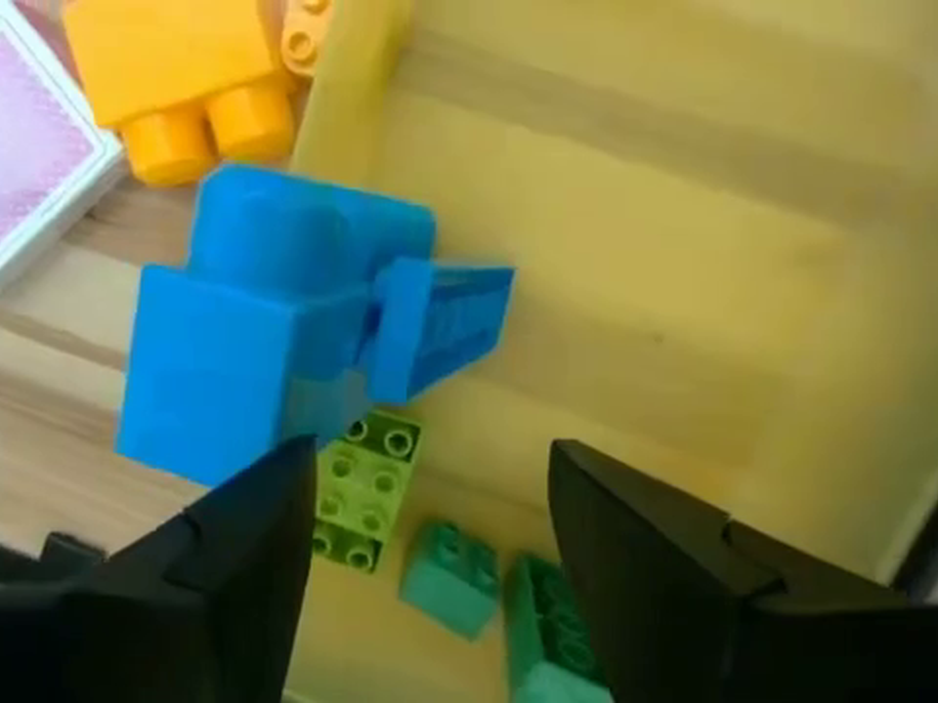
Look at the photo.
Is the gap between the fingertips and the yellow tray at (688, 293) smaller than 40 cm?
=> yes
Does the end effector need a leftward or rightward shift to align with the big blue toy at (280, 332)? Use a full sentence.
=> With the gripper as reference, the big blue toy at (280, 332) sits to the left.
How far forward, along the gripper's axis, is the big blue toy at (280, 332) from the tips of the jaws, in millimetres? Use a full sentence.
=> In the gripper's forward direction, the gap from the tips to the big blue toy at (280, 332) measures 6 mm.
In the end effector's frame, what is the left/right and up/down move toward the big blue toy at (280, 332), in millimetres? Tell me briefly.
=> The gripper should go 27 mm left and 21 mm up.
